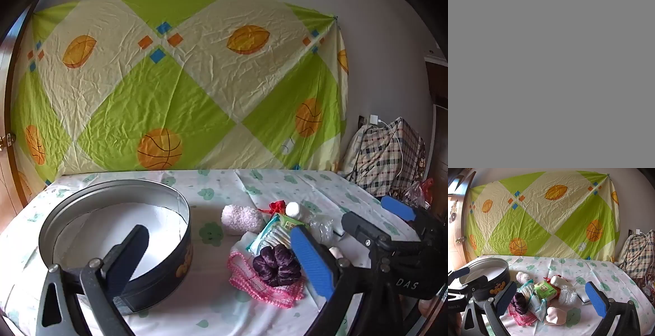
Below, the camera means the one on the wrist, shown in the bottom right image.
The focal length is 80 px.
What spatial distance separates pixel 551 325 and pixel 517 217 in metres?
0.591

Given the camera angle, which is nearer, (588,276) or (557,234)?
(588,276)

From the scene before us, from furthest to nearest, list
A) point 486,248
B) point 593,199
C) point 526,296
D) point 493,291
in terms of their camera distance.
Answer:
1. point 486,248
2. point 593,199
3. point 493,291
4. point 526,296

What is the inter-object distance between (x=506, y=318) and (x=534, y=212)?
1.795ft

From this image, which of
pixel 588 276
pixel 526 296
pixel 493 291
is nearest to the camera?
pixel 526 296

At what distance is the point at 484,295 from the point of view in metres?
0.180

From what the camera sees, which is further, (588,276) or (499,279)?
(588,276)

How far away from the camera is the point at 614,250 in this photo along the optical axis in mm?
487

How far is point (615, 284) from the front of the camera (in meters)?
0.285

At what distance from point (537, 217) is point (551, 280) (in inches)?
15.73

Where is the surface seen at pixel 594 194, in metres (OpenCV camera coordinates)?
(0.295, -0.404, 0.420)

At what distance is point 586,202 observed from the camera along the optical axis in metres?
0.443

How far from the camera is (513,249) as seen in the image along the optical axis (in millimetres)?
574

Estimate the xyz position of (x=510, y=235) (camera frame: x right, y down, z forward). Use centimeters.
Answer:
(-29.2, -11.8, 53.5)

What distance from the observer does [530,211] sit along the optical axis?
1.583ft

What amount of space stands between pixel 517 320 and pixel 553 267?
336mm

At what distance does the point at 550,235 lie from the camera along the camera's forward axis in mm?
537

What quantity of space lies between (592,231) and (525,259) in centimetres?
50.2

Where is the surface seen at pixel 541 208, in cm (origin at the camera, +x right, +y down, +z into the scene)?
(-6.4, -27.8, 47.4)

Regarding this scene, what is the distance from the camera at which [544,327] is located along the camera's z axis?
13.8 centimetres

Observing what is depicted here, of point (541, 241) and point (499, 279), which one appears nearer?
point (499, 279)

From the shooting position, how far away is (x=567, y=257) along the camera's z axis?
0.587m

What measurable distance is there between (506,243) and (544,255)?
1.001 ft
